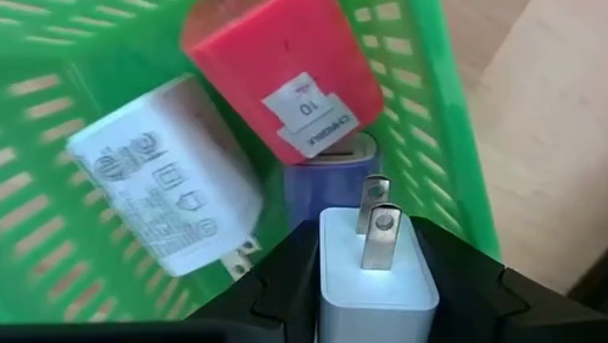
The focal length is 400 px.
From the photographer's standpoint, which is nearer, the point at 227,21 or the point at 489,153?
the point at 227,21

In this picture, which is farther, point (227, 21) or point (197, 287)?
point (197, 287)

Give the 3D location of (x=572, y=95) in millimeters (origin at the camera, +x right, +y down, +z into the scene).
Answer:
(87, -25, 122)

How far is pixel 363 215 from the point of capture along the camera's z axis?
8.5cm

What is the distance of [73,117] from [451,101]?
116 mm

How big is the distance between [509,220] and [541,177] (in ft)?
0.06

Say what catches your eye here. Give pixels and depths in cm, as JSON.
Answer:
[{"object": "tray", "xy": [438, 90], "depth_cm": 7.7}, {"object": "white plug block", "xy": [373, 276], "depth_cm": 7.9}, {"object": "red plug block", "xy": [283, 72], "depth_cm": 8.5}]

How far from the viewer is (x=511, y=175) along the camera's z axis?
5.28 inches

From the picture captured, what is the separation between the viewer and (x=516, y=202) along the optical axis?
0.14 metres

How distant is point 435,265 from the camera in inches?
3.17

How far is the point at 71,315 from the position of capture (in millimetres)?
119

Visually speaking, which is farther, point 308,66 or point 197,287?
point 197,287

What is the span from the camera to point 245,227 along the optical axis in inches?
4.14

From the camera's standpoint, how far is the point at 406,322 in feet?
0.24

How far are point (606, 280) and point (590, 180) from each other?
0.133 feet

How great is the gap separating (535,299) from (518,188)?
0.283 ft

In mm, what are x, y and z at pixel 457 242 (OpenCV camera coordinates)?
(34, 16, 85)

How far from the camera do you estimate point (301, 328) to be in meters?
0.07
